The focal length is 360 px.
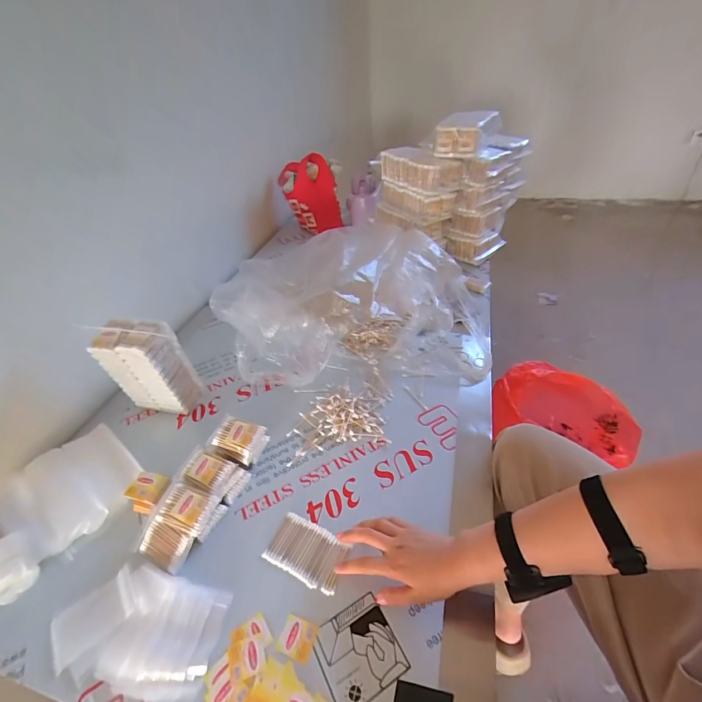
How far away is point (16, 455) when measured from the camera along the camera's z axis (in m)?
0.725

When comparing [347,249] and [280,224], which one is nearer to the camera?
[347,249]

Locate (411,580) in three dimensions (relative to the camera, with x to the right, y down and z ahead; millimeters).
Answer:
(73, 277, 440)

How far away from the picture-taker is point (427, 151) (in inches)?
37.24

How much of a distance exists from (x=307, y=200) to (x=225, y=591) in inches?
44.17

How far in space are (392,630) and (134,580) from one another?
350 millimetres

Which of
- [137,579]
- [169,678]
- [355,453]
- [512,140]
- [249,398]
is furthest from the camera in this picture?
[512,140]

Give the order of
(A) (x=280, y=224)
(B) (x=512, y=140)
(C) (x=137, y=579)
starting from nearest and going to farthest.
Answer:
1. (C) (x=137, y=579)
2. (B) (x=512, y=140)
3. (A) (x=280, y=224)

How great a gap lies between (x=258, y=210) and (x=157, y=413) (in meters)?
0.818

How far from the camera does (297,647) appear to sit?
1.453 feet

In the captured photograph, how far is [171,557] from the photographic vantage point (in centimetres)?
51.4

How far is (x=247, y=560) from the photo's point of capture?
1.692ft

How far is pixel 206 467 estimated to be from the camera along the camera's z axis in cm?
57.3

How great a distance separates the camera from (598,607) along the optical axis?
0.428 m

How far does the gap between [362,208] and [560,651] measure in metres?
1.324

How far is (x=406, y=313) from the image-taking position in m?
0.859

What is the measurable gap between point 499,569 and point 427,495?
0.630 feet

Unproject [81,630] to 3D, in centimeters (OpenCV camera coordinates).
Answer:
(-34.0, 35.4, 46.1)

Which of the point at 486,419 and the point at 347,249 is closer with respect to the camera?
the point at 486,419

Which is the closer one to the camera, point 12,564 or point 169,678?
point 169,678

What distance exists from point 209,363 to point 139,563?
0.430m

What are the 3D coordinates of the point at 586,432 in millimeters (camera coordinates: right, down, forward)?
(695, 239, 1076)

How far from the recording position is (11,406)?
741 mm
